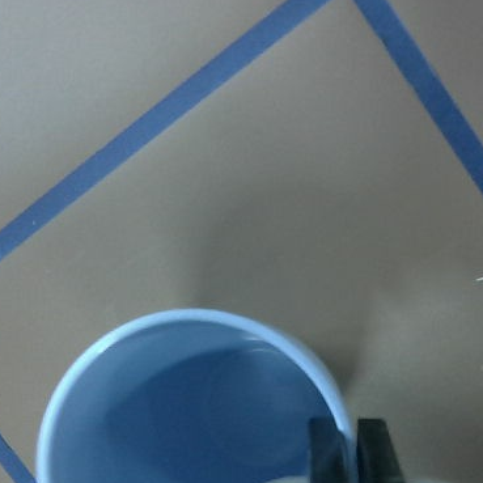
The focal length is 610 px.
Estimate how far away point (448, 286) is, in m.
0.238
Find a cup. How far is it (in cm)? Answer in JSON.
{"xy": [187, 407], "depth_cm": 24.2}
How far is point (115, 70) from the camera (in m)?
0.239
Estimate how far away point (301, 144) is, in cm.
23.5
